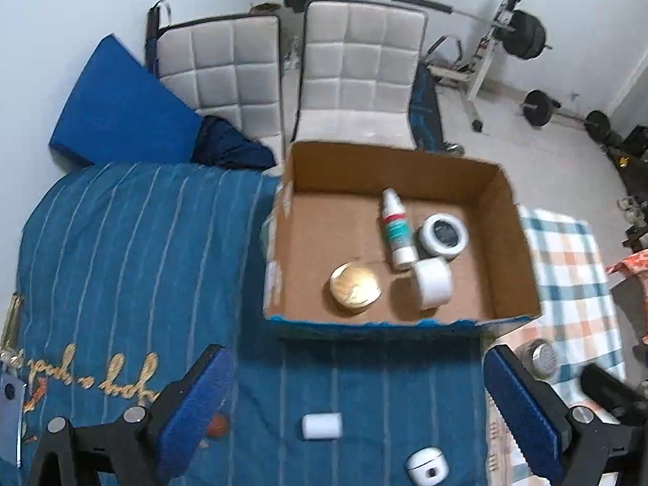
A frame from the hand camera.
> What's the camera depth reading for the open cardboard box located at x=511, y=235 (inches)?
17.2
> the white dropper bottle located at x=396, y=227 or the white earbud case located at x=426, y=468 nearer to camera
white earbud case
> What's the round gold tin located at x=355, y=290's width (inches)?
2.6
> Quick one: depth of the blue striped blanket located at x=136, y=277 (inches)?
15.3
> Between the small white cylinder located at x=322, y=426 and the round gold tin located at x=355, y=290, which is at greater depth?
round gold tin
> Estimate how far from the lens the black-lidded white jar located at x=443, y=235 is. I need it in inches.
18.7
